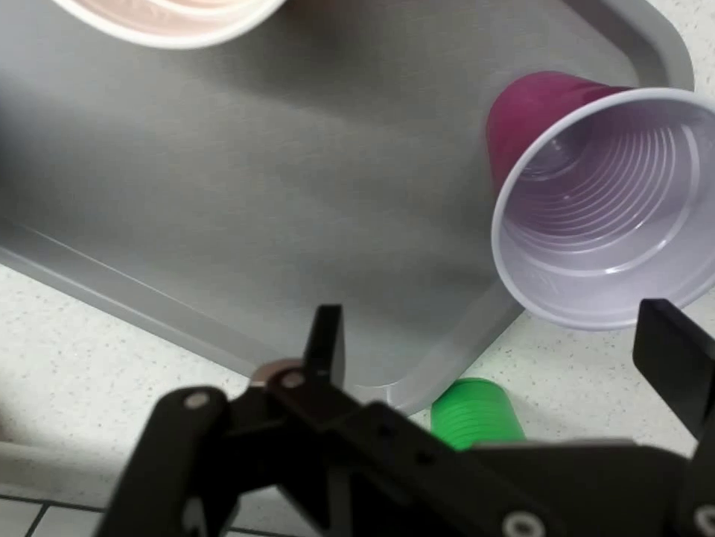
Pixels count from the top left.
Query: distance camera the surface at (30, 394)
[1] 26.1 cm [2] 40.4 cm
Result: 2
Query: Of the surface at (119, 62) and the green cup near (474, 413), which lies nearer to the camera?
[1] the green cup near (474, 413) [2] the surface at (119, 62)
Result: 2
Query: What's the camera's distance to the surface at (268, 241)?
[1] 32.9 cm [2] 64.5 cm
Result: 1
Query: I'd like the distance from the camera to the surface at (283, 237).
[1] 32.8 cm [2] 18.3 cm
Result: 1
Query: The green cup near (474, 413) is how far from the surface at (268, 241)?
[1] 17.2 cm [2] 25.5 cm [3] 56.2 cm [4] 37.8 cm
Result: 1
